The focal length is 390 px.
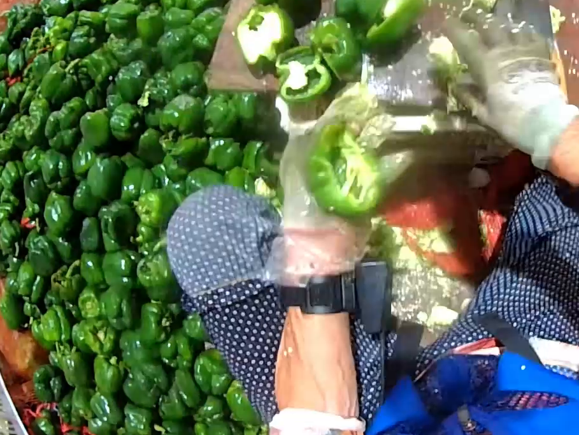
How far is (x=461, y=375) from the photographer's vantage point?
327mm

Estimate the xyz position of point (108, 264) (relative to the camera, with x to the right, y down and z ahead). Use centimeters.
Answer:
(-36.9, 8.5, 71.6)

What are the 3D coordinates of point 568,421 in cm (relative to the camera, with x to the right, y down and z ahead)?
(15.7, 12.8, 16.8)

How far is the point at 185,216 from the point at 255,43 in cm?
22.9

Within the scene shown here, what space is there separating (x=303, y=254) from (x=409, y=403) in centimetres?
16.0

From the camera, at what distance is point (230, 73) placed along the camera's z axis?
0.481 metres

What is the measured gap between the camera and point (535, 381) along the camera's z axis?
11.60 inches

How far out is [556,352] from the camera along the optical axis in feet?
1.167

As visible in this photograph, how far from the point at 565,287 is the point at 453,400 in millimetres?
229

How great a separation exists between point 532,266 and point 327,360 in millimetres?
298

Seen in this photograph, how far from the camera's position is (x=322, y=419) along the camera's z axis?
1.042ft

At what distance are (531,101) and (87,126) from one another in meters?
0.726

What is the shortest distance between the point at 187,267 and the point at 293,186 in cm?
12.1

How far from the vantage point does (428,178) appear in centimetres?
61.5

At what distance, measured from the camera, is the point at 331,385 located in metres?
0.331

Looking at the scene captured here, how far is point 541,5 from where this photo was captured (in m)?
0.393

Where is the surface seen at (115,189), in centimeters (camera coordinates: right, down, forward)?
(-35.0, -5.3, 71.8)

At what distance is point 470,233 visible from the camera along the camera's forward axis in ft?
2.135
